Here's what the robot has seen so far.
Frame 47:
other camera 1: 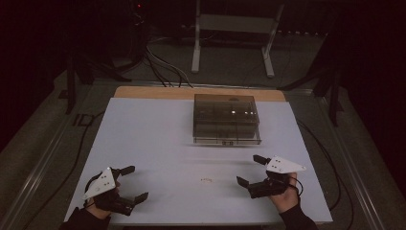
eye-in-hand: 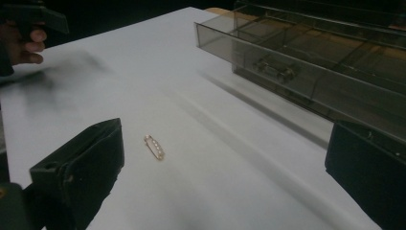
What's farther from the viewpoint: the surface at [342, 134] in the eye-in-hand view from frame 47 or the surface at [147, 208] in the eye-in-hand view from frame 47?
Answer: the surface at [147, 208] in the eye-in-hand view from frame 47
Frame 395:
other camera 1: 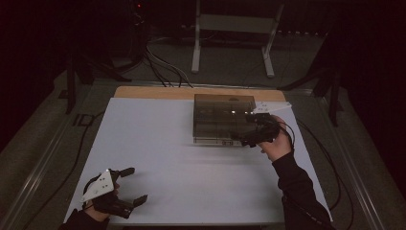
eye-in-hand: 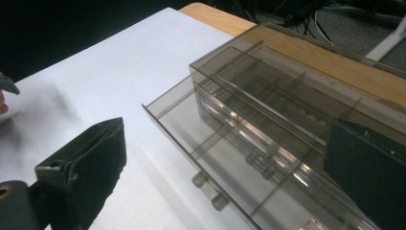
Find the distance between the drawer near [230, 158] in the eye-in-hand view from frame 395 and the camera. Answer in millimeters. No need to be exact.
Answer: 277 millimetres
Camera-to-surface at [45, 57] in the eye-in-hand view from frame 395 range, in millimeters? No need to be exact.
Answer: 510 millimetres
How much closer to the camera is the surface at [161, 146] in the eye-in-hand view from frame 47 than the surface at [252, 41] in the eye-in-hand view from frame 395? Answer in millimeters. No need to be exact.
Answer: 48 millimetres
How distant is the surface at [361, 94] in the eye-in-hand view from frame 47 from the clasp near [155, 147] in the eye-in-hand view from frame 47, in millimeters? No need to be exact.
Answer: 191 millimetres
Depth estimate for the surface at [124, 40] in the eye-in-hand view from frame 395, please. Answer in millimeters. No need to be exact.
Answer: 501 millimetres
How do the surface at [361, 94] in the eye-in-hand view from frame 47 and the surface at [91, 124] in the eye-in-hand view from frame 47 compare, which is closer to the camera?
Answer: the surface at [361, 94] in the eye-in-hand view from frame 47
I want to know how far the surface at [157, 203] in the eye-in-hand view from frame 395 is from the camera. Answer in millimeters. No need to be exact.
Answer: 252 millimetres
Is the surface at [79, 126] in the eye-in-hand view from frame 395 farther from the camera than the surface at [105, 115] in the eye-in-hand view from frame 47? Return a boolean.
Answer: true
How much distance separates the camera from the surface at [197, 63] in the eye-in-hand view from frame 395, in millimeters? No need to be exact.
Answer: 240 millimetres
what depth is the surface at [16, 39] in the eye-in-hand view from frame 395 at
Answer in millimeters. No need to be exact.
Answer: 469 millimetres
